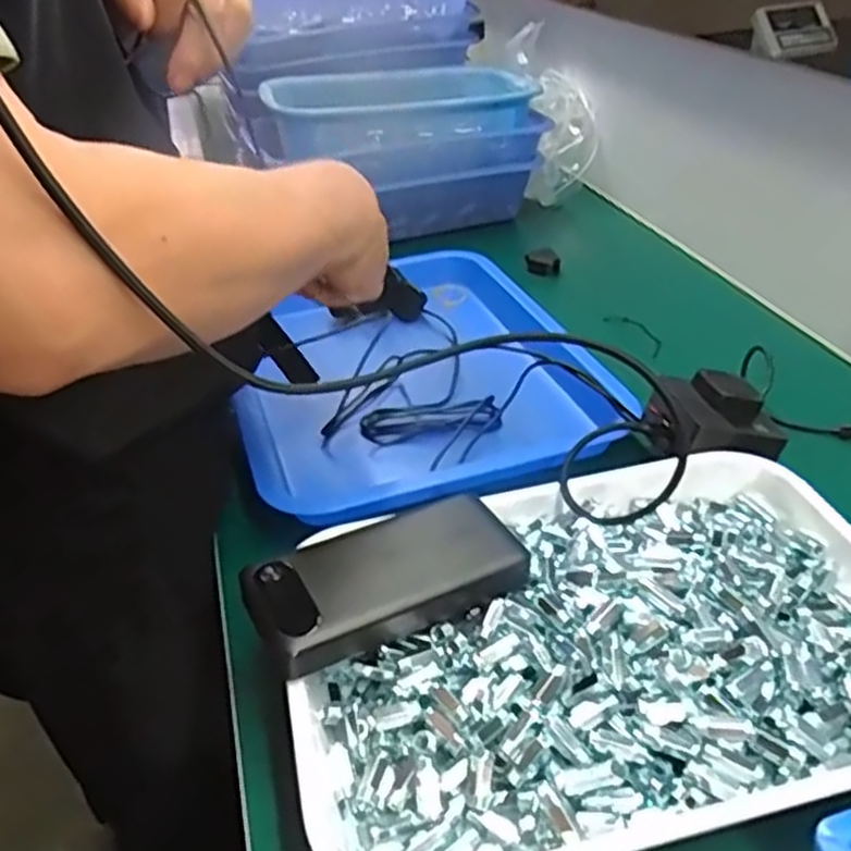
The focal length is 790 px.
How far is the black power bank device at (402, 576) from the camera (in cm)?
45.2
